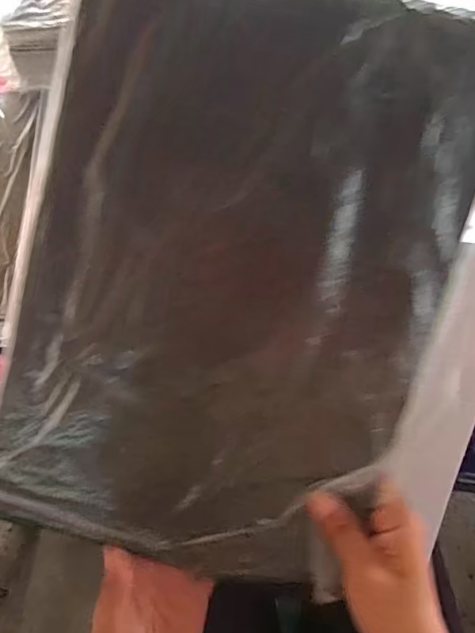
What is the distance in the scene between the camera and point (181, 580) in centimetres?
32.8

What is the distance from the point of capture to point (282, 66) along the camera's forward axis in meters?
0.259

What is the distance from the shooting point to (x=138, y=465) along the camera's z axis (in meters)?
0.318

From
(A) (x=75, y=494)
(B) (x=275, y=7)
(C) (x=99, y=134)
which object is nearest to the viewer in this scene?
(B) (x=275, y=7)

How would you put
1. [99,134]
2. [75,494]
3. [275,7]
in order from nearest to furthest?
[275,7] < [99,134] < [75,494]

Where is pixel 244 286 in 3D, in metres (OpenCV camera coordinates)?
(0.004, -0.019, 0.288)

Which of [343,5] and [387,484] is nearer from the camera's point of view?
[343,5]

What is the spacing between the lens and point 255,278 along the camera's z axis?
28.7cm

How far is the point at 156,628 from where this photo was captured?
312mm

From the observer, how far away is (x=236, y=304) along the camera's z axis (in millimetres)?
290

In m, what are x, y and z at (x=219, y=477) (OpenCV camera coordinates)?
(-0.012, 0.104, 0.316)

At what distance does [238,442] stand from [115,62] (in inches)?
9.49

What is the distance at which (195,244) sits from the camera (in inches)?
11.27

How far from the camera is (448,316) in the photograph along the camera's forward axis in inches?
11.19

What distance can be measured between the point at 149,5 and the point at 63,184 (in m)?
0.112

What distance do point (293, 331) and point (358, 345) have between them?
3.9cm

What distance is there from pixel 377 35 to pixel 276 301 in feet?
0.509

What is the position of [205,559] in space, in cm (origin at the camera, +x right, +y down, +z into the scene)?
(-2.2, 16.0, 32.4)

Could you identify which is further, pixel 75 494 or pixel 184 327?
pixel 75 494

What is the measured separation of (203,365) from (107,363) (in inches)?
2.47

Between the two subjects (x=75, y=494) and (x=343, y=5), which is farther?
(x=75, y=494)

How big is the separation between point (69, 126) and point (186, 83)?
75mm

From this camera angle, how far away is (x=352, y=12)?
0.252 meters
